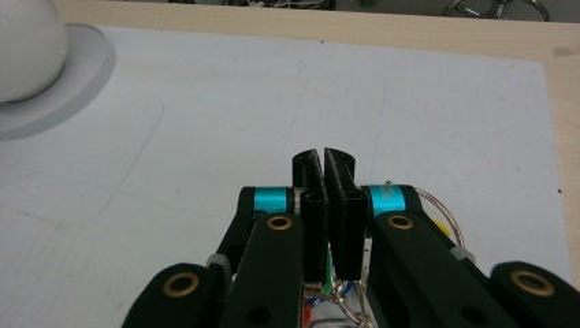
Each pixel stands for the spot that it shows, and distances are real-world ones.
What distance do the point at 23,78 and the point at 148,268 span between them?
0.726 feet

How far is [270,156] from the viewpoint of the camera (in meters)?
0.244

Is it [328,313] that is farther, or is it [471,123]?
[471,123]

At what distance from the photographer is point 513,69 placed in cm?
25.3

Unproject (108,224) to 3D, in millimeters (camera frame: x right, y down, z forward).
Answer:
(-143, 48, 234)

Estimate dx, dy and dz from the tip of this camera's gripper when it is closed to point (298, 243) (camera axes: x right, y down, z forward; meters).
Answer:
(-0.007, 0.009, -0.048)

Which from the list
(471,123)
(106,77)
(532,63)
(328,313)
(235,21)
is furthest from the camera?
(235,21)

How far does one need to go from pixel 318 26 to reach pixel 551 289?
33.3 cm

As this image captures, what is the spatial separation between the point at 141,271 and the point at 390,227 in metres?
0.201

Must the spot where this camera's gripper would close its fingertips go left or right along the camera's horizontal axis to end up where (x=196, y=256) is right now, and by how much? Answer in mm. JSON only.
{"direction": "left", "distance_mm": 75}

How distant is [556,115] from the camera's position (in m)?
0.239

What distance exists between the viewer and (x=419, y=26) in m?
0.315

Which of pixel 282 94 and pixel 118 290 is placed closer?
pixel 118 290

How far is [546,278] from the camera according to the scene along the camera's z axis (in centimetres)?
5.4

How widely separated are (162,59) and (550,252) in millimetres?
377

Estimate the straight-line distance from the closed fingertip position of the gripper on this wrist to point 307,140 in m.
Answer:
0.137

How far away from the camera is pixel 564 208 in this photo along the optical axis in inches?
7.65

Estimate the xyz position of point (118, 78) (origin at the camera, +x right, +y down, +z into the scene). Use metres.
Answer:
(-0.187, -0.094, 0.322)

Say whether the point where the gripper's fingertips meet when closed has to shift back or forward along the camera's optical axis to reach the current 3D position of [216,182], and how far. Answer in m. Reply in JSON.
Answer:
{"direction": "forward", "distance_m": 0.126}

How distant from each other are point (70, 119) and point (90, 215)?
0.123m

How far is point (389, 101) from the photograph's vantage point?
254 millimetres

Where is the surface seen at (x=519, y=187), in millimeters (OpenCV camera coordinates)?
(158, 16, 203)

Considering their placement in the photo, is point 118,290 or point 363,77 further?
point 363,77

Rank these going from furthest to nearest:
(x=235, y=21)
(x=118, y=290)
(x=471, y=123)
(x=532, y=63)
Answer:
(x=235, y=21), (x=532, y=63), (x=471, y=123), (x=118, y=290)

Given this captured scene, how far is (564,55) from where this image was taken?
0.890 feet

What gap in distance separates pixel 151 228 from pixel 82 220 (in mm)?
63

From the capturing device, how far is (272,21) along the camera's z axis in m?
0.352
